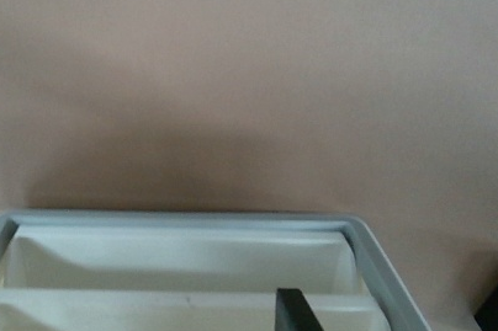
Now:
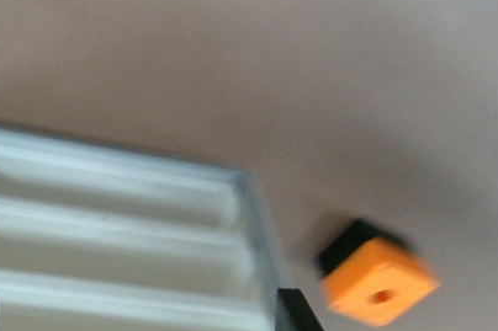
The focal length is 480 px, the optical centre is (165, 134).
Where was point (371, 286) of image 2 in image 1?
out of view
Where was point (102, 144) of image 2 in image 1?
[178, 210]
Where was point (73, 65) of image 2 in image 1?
[127, 124]
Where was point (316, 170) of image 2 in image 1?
[448, 199]
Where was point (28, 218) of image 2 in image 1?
[99, 308]
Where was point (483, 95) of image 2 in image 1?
out of view
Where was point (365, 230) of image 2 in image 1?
out of view
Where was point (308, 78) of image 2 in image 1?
[410, 84]
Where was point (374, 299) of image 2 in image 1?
out of view
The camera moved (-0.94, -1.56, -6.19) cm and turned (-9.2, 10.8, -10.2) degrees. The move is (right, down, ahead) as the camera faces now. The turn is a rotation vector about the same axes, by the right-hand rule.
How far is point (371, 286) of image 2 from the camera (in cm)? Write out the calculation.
Match in image 1: out of view, so can't triangulate
Estimated depth ≈ 46.3 cm
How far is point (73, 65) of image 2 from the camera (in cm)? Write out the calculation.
Match in image 1: (127, 124)
Lens distortion: small
With the camera's turn undone = (127, 124) rotated by (9.2, -10.8, 10.2) degrees = (42, 29)
Disparity in y = 29 - 65 = -36 px
Pixels from centre = 29 - 134 = -105 px
Depth = (focal length * move down - pixels from centre * move ahead) / disparity = (480 * (-1.56) - (-105) * (-6.19)) / (-36) = (-748.8 - 649.95) / (-36) = -1398.75 / (-36) = 38.9 cm
